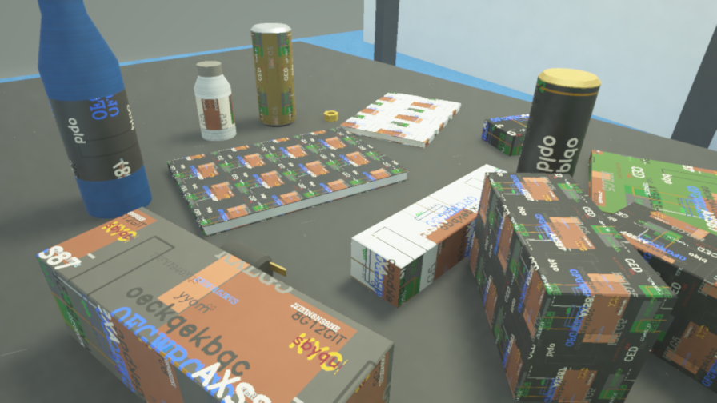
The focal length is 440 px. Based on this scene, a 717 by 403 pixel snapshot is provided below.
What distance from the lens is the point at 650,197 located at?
44.8 cm

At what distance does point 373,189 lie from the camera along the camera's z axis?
18.89 inches

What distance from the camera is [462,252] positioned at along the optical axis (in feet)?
1.214

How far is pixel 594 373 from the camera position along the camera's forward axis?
0.246 metres

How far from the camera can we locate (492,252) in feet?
1.016

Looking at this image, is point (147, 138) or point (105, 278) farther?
point (147, 138)

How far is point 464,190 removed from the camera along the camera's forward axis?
0.401 meters

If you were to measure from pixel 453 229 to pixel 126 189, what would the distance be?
0.303 m

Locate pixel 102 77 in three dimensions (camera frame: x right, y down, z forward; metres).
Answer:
(-0.213, -0.103, 0.366)

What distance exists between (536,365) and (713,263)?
5.16 inches

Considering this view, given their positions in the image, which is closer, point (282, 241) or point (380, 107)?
point (282, 241)

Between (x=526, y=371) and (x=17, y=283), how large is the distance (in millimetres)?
370

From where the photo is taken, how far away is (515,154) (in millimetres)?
566

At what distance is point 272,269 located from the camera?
1.089 ft

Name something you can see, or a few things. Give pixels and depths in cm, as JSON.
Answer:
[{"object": "can", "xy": [558, 121], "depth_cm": 39.3}, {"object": "box", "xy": [562, 290], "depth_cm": 21.9}, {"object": "book", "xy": [402, 119], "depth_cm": 64.7}, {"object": "bottle", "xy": [214, 102], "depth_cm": 56.2}]

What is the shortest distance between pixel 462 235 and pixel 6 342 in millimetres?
330

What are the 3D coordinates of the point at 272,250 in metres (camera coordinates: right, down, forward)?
(-0.075, 0.043, 0.382)

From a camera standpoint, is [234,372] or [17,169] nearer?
[234,372]
